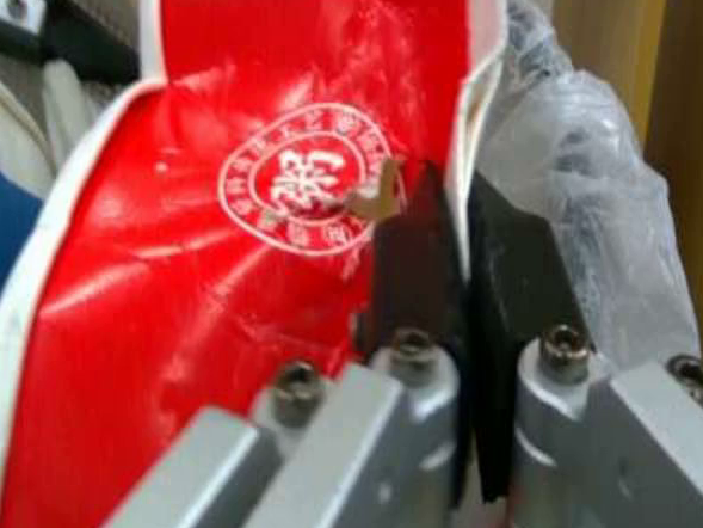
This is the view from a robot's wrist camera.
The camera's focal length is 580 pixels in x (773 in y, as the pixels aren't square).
[request] Let me know the depth of the red wrapper at <244, 209>. Tell me briefly.
[reply] That's 0.142 m.
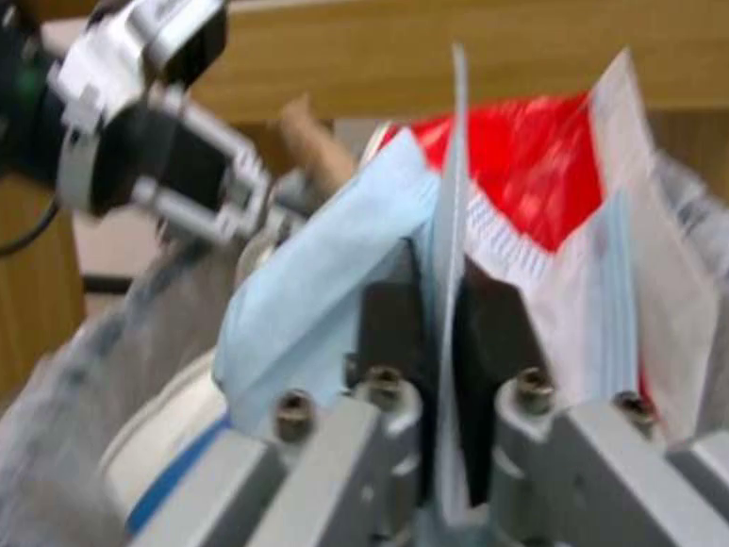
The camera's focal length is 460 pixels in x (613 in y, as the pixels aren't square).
[request] Let me know the depth of the point at <410, 49>. Tell me briefly.
[reply] That's 0.463 m.
